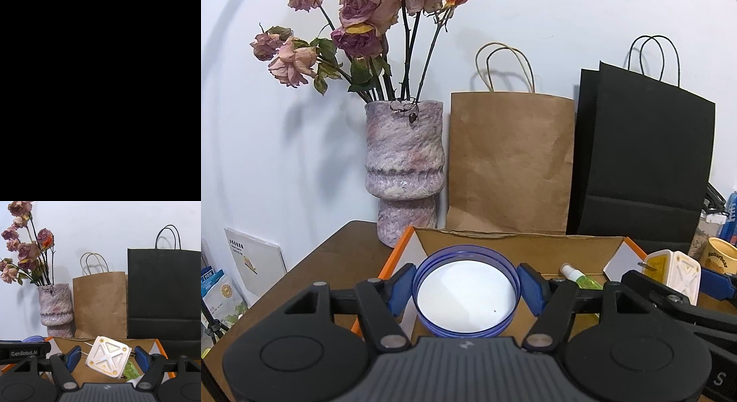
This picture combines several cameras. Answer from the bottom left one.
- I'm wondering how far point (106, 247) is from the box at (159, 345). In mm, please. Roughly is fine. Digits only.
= 386
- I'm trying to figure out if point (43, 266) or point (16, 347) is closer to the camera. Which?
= point (16, 347)
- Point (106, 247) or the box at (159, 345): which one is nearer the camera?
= box at (159, 345)
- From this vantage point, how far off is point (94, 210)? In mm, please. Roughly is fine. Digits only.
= 454
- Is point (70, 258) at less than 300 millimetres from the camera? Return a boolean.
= False
